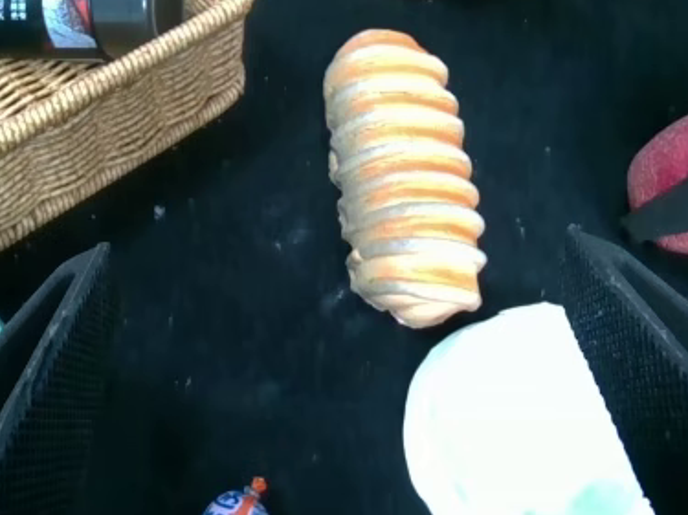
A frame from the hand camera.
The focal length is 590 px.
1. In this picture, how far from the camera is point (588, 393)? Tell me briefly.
From the lens, point (588, 393) is about 10.5 inches away.
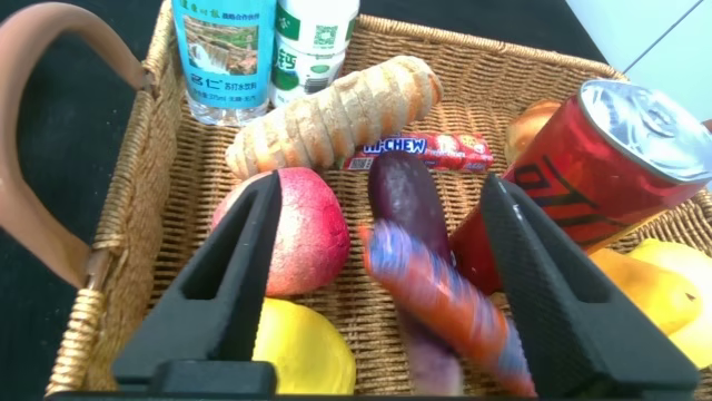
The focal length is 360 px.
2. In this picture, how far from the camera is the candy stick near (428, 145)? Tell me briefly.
From the lens, the candy stick near (428, 145) is about 11.1 inches away.
